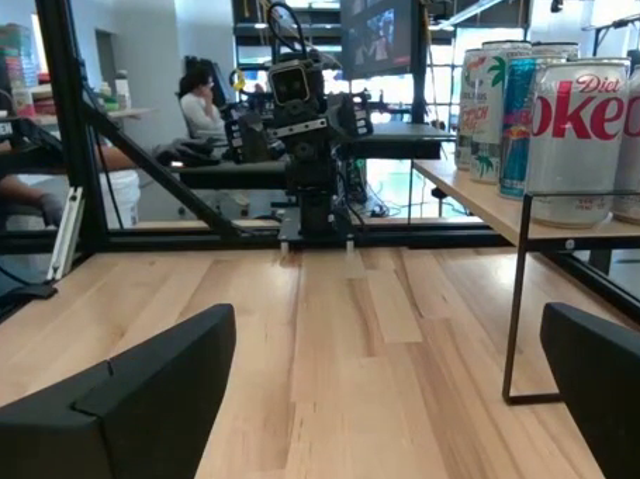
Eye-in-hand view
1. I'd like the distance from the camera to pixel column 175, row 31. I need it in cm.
379.1 centimeters
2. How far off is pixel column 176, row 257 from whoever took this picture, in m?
0.746 meters
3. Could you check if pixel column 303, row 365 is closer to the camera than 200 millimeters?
no
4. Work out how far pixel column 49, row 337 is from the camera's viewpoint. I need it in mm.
519 millimeters
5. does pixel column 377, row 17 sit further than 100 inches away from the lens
no
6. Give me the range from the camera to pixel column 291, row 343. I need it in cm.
49.7 centimeters
